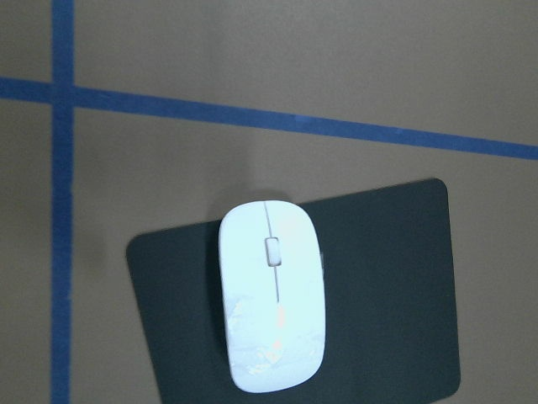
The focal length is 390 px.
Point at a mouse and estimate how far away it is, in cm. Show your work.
Pixel: (271, 295)
Opposite edges: (222, 300), (324, 291)
Apparent size = √((324 - 222)² + (300 - 291)²) = 102 px
True size ≈ 5.6 cm
Depth = focal length · true size / apparent size = 390 · 5.6 / 102 = 21.4 cm
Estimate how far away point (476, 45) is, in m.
0.248
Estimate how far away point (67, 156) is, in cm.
19.3
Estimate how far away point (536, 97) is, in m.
0.267
